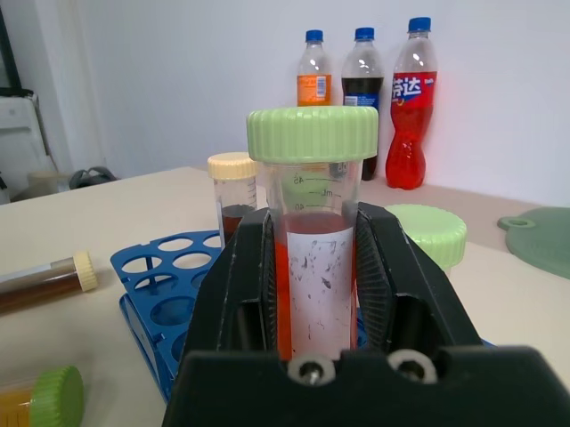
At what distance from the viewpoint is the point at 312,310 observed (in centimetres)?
9.2

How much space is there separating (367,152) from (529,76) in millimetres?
504

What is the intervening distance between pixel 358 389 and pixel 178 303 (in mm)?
175

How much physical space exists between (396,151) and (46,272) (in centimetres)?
49.2

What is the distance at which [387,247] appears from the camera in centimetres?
7.7

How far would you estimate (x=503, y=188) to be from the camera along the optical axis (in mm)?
511

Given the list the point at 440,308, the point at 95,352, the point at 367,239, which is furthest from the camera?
the point at 95,352

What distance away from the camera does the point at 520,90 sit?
0.461 metres

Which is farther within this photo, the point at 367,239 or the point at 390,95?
the point at 390,95

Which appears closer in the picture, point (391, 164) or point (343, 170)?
point (343, 170)

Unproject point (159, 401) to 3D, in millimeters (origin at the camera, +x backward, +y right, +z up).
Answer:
(-193, -67, -105)

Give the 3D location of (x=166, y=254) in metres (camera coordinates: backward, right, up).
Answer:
(-0.259, -0.084, -0.031)

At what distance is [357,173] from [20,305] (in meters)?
0.303

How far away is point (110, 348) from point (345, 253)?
20.9cm

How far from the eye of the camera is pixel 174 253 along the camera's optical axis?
0.856 ft

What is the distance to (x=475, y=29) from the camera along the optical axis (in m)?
0.472

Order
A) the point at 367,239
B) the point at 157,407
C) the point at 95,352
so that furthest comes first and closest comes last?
the point at 95,352, the point at 157,407, the point at 367,239

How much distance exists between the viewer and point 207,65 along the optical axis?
857mm

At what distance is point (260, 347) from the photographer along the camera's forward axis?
69 millimetres

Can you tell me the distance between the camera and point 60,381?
0.166 meters

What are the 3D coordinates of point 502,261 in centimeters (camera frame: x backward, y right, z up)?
(-34.2, 21.8, -4.8)

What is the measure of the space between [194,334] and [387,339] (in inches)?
1.48

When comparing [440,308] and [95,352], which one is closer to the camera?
[440,308]
